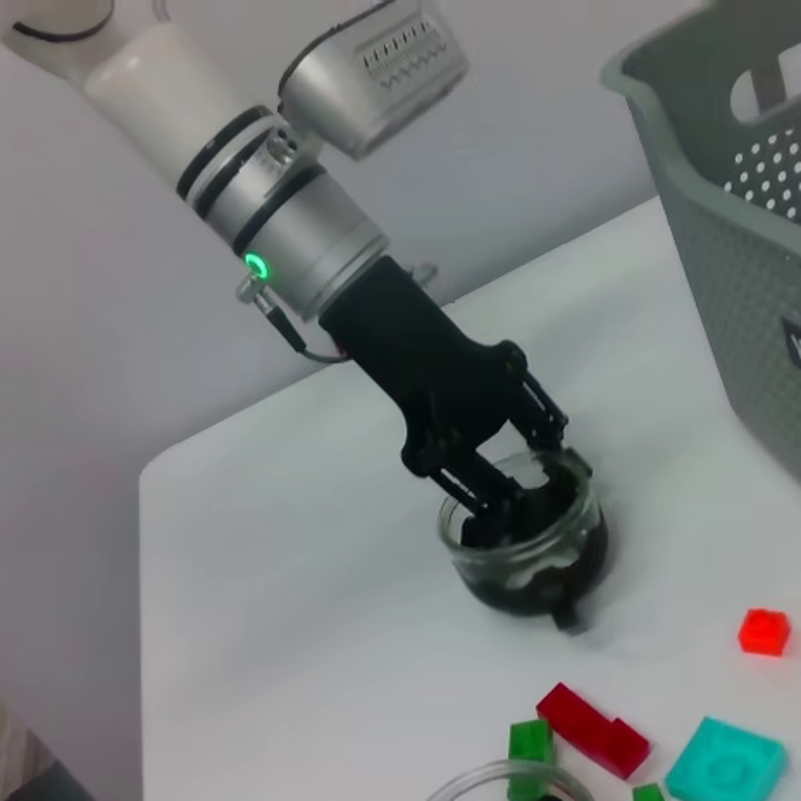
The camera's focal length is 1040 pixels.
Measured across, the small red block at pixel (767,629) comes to 1.8 centimeters.
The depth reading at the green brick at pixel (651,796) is 37.2 centimeters.
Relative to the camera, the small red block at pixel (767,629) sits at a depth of 41.9 centimeters.
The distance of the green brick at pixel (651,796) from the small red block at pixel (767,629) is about 8.8 centimeters.
